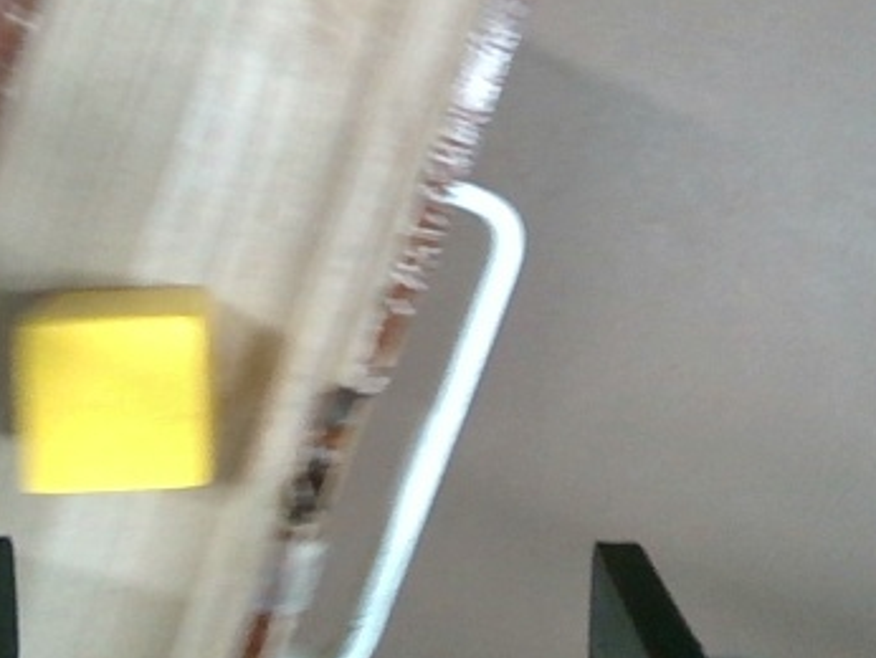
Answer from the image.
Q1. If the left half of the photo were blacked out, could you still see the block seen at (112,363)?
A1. No.

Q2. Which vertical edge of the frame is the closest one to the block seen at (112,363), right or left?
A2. Left.

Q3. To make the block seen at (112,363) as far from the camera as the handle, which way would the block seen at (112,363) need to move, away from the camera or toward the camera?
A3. Away from the camera.

